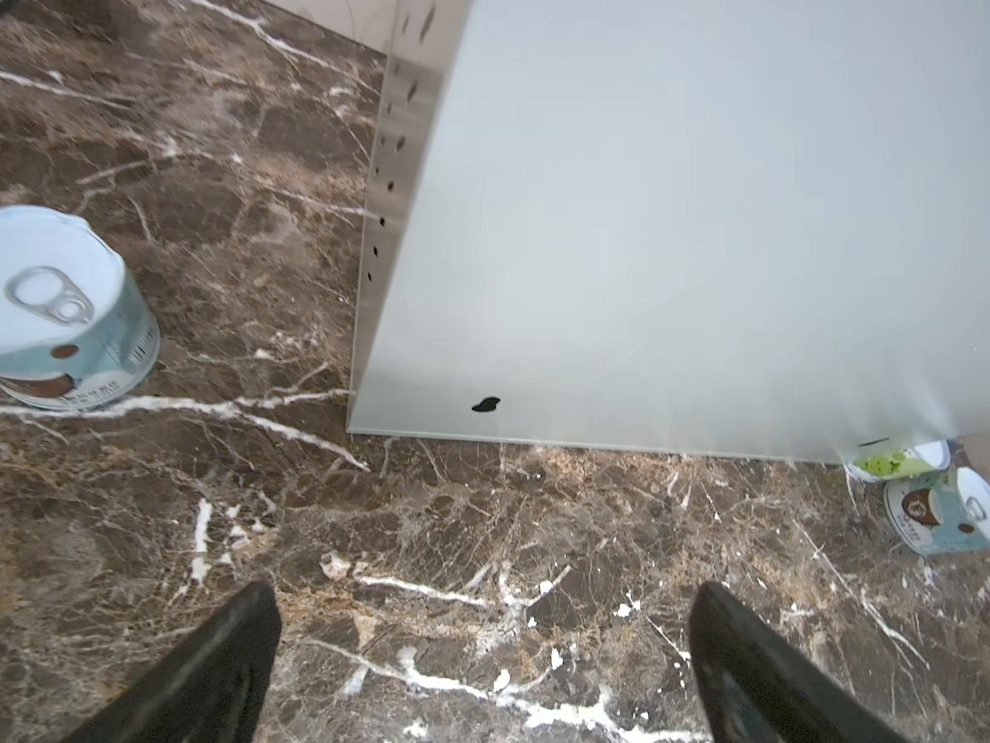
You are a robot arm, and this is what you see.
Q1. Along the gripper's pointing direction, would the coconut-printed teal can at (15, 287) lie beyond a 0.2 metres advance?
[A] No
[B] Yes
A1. [A]

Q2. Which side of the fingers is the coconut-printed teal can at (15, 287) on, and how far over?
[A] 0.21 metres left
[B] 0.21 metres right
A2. [A]

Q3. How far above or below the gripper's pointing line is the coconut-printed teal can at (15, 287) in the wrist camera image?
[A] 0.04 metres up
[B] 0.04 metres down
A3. [A]

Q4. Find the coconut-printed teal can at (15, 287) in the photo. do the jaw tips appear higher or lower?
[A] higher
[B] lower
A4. [B]

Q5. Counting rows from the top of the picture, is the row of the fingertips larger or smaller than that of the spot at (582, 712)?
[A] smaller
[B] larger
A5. [A]

